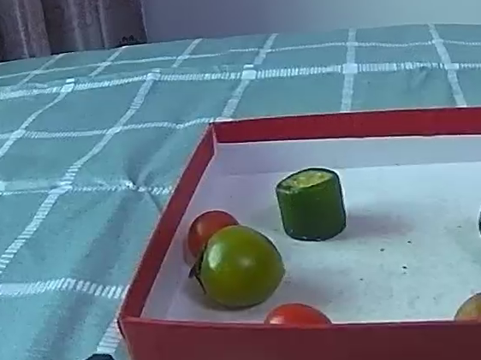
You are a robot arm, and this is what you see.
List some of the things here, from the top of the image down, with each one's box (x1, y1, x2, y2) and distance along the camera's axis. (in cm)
1. green cucumber piece: [276, 168, 347, 241], 30.8 cm
2. red tomato: [183, 210, 238, 263], 29.6 cm
3. green tomato: [192, 225, 284, 309], 26.2 cm
4. red tomato: [264, 303, 331, 326], 23.4 cm

